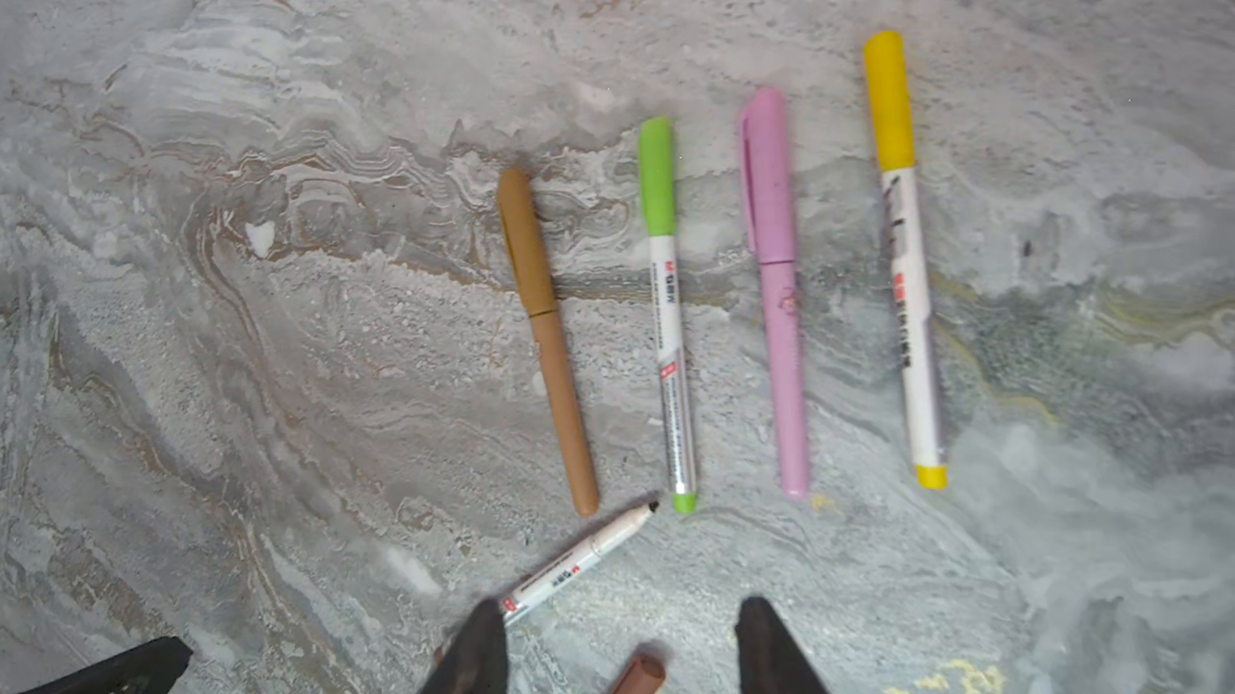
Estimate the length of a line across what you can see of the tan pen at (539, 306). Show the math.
Real size: about 13.9 cm
Opposite edges: (507, 168), (588, 515)
Size in the image = sqrt((588 - 507)^2 + (515 - 168)^2) = 356 px
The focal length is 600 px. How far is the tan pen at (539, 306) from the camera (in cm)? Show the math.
Distance = focal length * real size / size in the image = 600 * 13.9 / 356 = 23.4 cm
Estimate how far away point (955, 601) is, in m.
0.205
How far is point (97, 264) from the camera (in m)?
0.365
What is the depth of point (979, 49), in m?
0.197
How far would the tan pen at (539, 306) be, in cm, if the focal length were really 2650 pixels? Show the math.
Distance = focal length * real size / size in the image = 2650 * 13.9 / 356 = 103.5 cm
